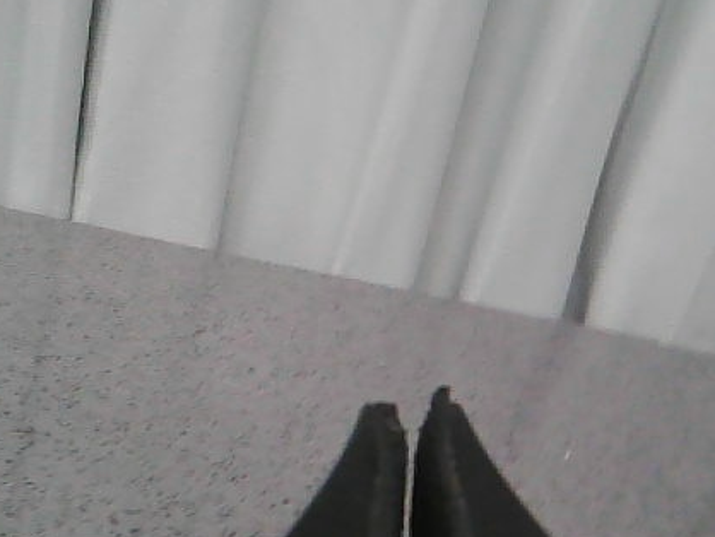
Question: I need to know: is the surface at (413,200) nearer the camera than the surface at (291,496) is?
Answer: no

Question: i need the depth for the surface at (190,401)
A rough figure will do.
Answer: 0.47 m

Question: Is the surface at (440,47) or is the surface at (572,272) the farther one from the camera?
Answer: the surface at (572,272)

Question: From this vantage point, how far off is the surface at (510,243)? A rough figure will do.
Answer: 0.66 m

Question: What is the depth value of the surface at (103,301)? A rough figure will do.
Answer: 0.54 m

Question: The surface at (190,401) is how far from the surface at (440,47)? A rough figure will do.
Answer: 0.29 m

